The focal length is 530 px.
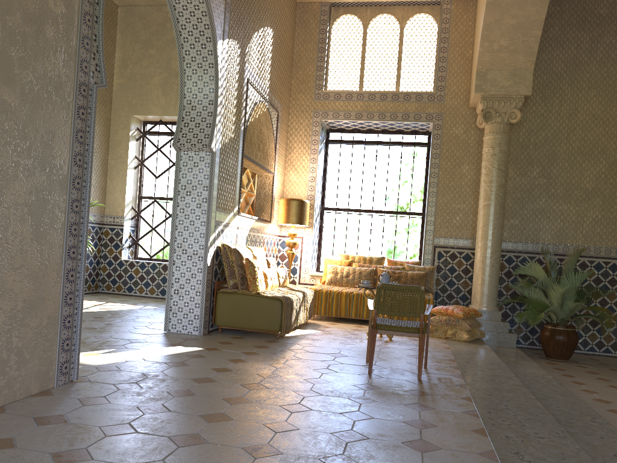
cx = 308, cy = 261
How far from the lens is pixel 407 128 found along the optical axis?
14.0 meters

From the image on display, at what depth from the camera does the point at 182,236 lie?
9078mm

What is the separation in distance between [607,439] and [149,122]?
13662mm

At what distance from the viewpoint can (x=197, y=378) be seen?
20.1 feet

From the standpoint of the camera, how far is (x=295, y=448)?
4161 millimetres

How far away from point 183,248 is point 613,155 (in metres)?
10.0

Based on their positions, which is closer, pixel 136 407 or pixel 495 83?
pixel 136 407

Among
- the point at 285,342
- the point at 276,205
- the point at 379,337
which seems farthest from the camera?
the point at 276,205

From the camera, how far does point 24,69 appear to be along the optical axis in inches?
182

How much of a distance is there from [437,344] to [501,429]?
4.99 m

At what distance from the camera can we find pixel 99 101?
14.3 meters

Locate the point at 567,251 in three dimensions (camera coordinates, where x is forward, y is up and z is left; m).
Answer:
(12.57, 0.24, -6.11)

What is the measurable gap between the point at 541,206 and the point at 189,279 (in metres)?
8.55

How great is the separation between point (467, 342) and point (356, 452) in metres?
6.93

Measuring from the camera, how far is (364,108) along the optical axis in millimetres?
13478

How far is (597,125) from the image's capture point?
12.5 m

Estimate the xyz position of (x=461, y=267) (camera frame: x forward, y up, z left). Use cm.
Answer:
(1305, -15, -373)

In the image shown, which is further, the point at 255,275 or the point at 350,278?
the point at 350,278

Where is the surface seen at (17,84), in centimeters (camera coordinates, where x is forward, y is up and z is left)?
(455, 151, 248)

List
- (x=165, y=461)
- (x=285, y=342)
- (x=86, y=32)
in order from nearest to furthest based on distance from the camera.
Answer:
(x=165, y=461)
(x=86, y=32)
(x=285, y=342)

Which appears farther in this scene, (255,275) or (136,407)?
(255,275)

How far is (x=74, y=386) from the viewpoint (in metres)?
5.44

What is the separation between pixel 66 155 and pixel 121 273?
394 inches
